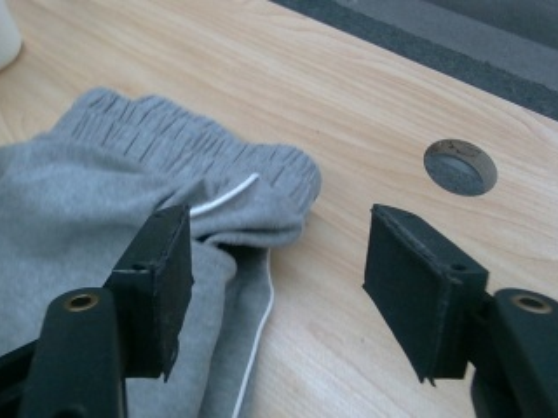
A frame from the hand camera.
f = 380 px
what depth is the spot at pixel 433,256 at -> Roughly 7.7 centimeters.
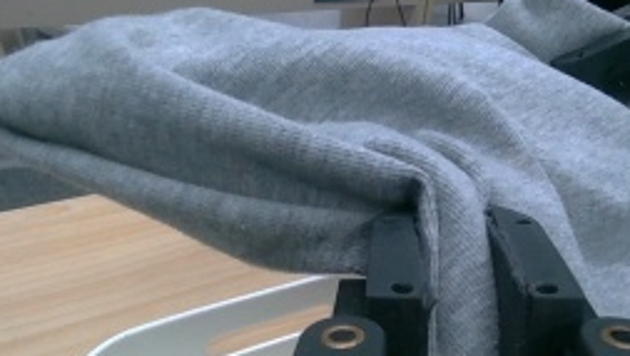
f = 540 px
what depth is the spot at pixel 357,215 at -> Roughly 11.0 centimeters.
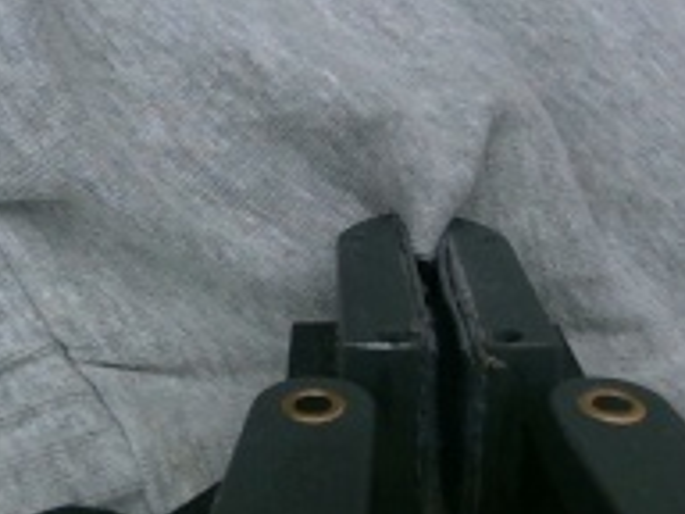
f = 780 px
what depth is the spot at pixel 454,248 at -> Roughly 9.7 centimeters.
